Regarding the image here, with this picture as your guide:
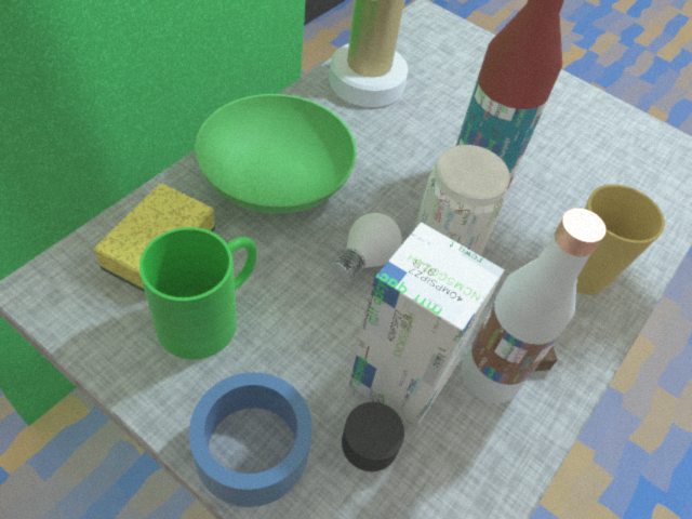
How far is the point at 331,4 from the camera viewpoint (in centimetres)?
222.3

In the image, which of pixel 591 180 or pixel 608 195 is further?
pixel 591 180

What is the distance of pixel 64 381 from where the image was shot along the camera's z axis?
50.50 inches

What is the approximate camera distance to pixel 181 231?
57.4cm

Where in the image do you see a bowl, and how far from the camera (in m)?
(276,152), 0.781 m

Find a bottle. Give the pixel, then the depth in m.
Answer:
(531,311), 0.500 m

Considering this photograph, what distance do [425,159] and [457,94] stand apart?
0.471 ft

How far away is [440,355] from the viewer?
19.08 inches

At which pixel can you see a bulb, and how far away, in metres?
[368, 245], 0.656 metres

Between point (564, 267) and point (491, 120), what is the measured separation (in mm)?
251

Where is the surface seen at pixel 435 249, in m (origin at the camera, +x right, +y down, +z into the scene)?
(0.068, -0.008, 0.489)

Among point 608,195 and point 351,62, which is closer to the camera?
point 608,195

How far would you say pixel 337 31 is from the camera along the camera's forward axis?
2.168 metres

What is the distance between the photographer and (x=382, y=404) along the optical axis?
57.0 centimetres

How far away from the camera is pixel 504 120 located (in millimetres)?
661

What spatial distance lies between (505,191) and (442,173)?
0.213 ft

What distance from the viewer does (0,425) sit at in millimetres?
1269

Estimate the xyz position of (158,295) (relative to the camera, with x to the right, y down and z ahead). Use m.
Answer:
(-0.155, 0.030, 0.531)

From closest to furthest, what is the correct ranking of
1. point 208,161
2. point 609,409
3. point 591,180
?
point 208,161 → point 591,180 → point 609,409

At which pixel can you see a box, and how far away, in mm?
(421,321), 471 mm

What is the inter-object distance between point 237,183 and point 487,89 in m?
0.296
